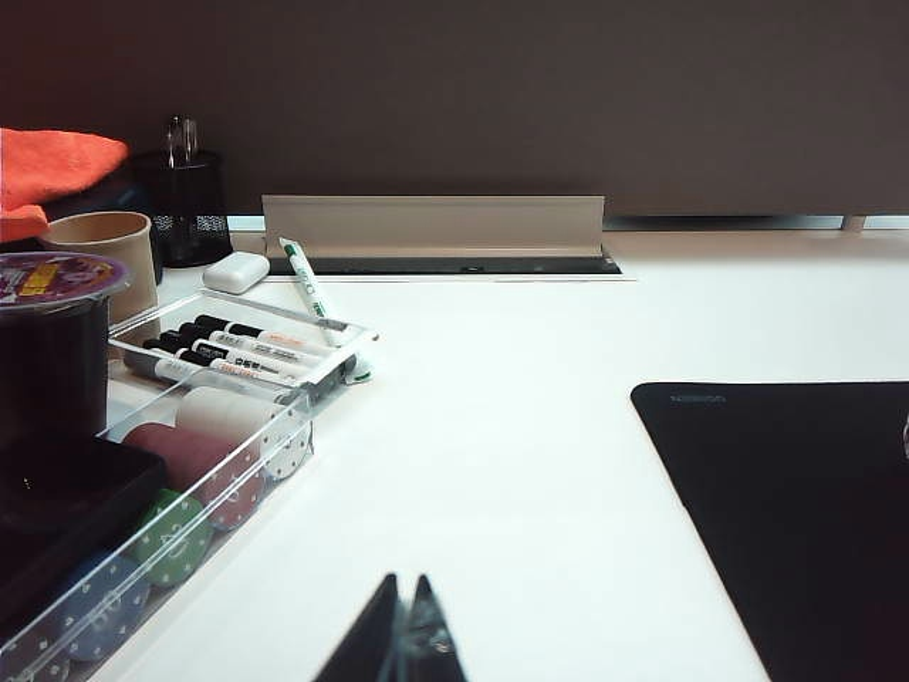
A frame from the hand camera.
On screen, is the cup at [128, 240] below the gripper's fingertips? no
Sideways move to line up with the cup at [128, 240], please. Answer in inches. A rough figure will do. left 9 in
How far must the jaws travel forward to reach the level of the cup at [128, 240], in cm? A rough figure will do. approximately 35 cm
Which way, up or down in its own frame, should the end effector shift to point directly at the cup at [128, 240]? down
